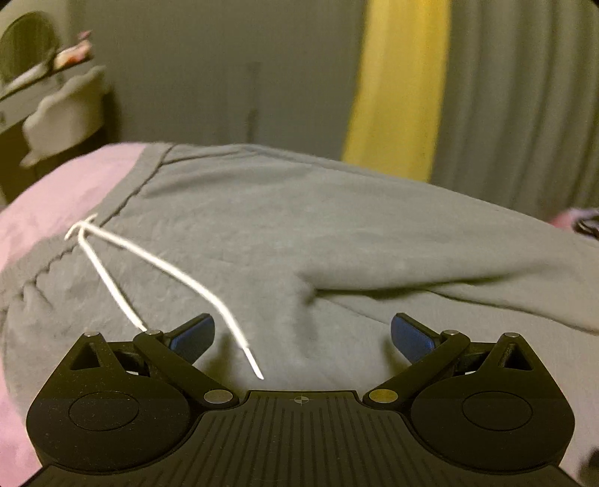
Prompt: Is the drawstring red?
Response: No, it's white.

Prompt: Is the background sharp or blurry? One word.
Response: Blurry

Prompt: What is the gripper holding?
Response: Nothing, its jaws are open.

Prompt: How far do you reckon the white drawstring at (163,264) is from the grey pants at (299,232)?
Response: About 0.122 m

